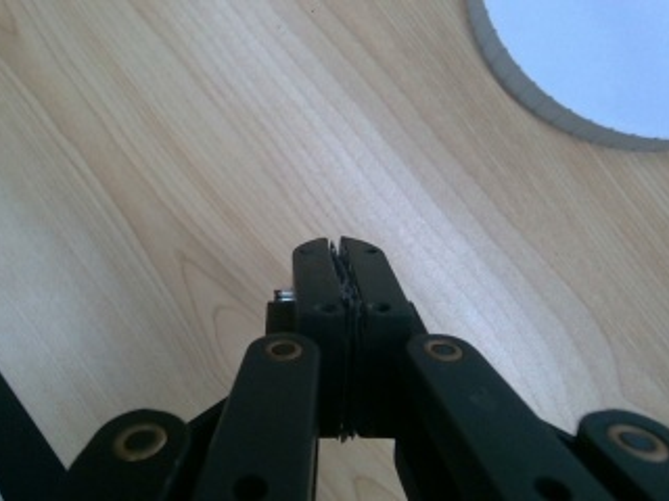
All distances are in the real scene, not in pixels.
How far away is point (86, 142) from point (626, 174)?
258 mm

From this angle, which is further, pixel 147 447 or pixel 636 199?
pixel 636 199

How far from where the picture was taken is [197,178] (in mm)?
212

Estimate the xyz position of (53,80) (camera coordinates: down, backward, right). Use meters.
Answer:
(-0.084, -0.210, -0.138)

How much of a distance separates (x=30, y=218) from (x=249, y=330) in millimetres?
118

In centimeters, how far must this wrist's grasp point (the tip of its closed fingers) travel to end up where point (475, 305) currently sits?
12.4

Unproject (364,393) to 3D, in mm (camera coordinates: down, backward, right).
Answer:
(26, -82, 5)

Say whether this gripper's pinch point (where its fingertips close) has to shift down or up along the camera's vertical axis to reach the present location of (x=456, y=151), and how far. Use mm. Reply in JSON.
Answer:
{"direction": "up", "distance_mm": 54}

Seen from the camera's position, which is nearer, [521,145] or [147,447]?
[147,447]

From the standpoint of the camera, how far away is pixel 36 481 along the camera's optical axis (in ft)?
0.643

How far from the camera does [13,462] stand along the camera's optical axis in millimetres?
195

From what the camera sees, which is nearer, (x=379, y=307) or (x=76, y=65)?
(x=379, y=307)

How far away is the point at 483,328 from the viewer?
0.709ft

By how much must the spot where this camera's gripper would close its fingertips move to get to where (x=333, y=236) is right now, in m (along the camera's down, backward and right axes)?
(-0.013, -0.102, 0.000)

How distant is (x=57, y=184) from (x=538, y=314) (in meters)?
0.235

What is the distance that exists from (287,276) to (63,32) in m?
0.164

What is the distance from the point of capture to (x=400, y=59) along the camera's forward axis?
0.223m

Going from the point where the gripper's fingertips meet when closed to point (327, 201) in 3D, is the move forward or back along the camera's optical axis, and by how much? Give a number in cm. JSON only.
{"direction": "forward", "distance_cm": 10.3}

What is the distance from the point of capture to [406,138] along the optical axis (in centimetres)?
22.0

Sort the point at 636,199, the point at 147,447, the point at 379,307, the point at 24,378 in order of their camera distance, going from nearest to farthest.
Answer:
1. the point at 147,447
2. the point at 379,307
3. the point at 24,378
4. the point at 636,199

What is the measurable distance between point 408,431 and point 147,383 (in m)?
0.164

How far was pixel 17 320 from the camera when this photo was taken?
0.657ft

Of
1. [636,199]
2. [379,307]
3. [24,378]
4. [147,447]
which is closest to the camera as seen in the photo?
[147,447]

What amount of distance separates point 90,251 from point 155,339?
0.170 ft

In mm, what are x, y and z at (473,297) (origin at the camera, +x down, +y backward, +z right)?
(22, -217, 64)

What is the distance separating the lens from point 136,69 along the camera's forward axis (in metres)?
0.214

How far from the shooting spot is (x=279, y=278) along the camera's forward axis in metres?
0.211
